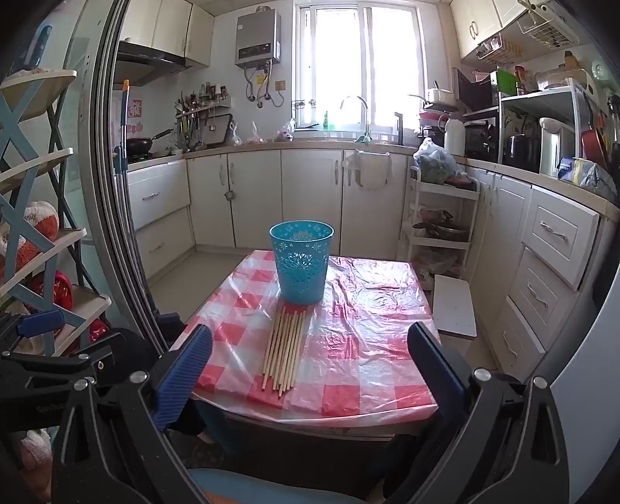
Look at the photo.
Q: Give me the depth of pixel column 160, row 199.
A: 1241 mm
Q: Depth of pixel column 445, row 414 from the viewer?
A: 66 mm
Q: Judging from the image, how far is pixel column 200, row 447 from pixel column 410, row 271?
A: 853 mm
